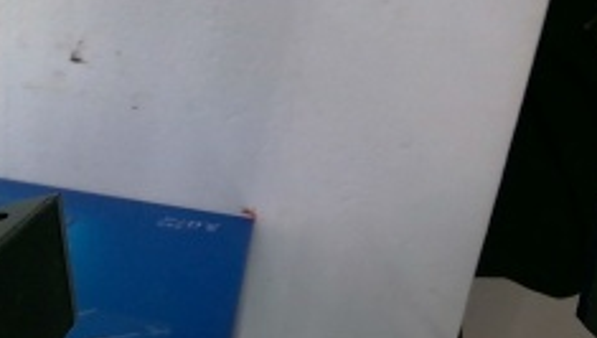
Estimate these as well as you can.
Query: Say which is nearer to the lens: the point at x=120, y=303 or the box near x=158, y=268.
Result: the point at x=120, y=303
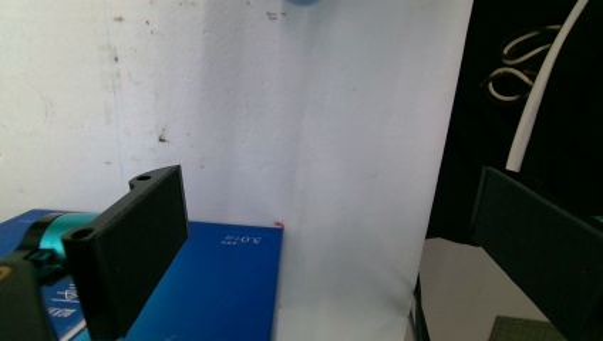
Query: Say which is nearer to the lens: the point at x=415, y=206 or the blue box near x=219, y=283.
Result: the blue box near x=219, y=283
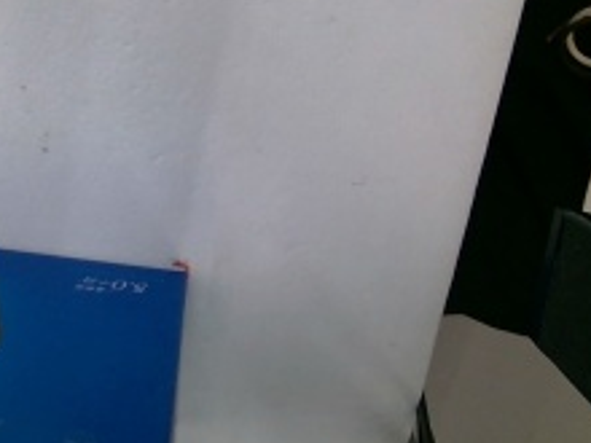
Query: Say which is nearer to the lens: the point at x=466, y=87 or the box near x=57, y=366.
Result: the box near x=57, y=366
